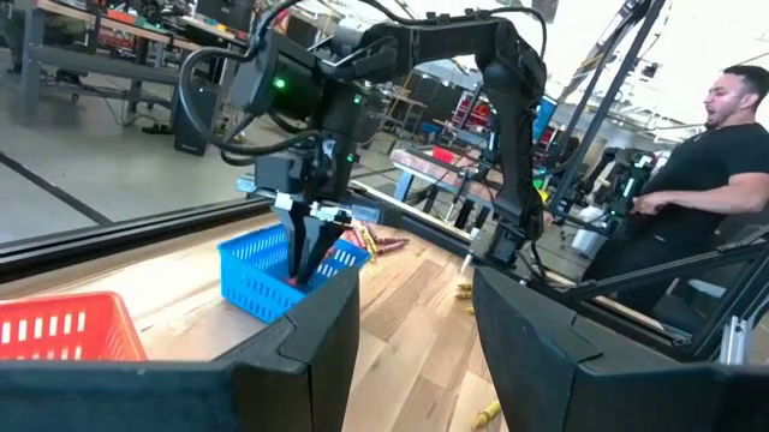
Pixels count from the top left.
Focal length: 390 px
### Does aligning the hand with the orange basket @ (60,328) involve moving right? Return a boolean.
false

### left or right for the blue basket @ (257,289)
left

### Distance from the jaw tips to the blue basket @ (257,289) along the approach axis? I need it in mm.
218

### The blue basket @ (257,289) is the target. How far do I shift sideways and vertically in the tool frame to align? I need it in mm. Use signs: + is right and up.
[-130, -128]

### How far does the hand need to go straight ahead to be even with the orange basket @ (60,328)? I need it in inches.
4.3

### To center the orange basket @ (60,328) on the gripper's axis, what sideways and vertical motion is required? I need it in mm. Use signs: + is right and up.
[-217, -93]

